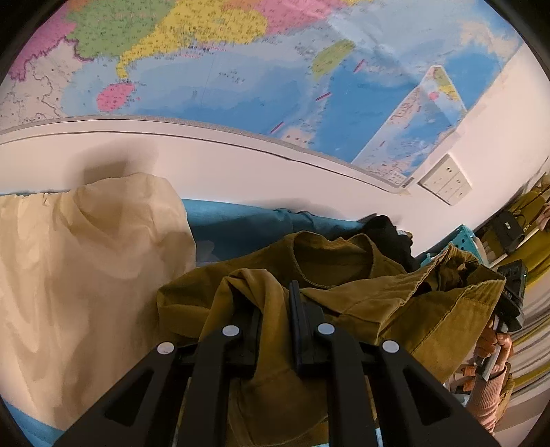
range the spot at 435,230 to the map poster at pixel 241,69 ... 29.3 in
the map poster at pixel 241,69 depth ... 5.3 in
the blue bedsheet at pixel 241,220 observed depth ... 11.5 in
